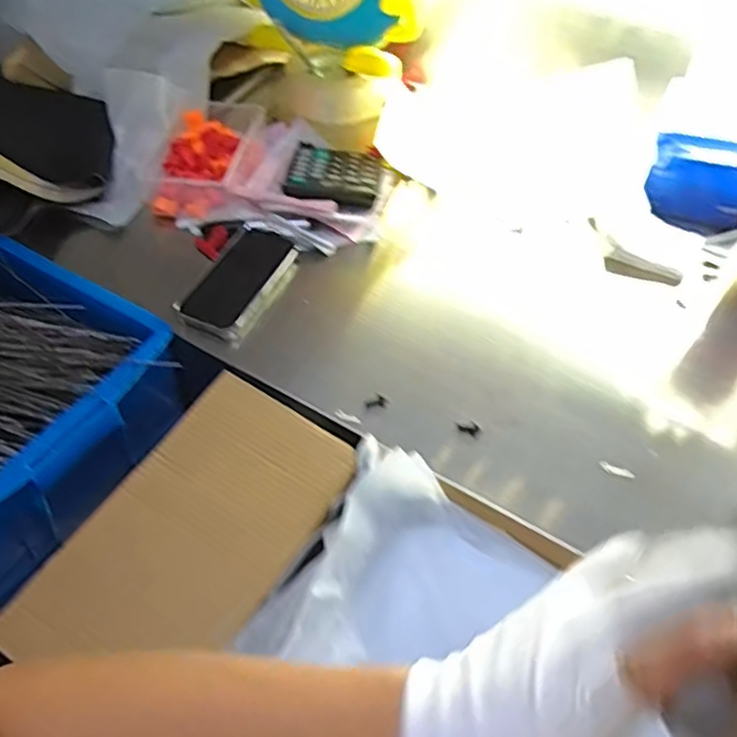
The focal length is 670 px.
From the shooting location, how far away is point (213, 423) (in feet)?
1.907

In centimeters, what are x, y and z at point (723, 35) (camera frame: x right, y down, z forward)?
(41.0, -38.4, 79.6)

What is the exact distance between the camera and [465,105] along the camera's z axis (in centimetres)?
103.0

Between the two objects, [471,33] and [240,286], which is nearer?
[240,286]

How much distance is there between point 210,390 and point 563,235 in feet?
1.533

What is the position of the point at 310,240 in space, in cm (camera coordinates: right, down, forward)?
(-6.5, -14.3, 75.0)

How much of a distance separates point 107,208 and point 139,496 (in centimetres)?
40.0

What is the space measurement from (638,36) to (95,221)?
27.43 inches

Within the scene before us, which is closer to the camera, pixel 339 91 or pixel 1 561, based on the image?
pixel 1 561

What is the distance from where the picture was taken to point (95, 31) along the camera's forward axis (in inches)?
39.50

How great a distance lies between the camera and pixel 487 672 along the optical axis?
0.295 meters

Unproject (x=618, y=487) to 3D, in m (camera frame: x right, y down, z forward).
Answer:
(0.214, 0.102, 0.582)

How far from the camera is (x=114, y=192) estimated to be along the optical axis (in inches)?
30.86

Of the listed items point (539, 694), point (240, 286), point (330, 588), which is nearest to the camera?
point (539, 694)

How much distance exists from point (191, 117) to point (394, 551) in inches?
23.20

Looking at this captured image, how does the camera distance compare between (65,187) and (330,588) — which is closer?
(330,588)

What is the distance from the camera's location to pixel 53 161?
0.877 m

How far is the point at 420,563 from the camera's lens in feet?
1.862

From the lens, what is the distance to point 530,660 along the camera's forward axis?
29.3cm

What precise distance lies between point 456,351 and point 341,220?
22.1 cm

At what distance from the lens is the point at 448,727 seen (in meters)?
0.283

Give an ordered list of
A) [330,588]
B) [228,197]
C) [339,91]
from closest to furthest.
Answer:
[330,588], [228,197], [339,91]

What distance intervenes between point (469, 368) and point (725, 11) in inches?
20.67
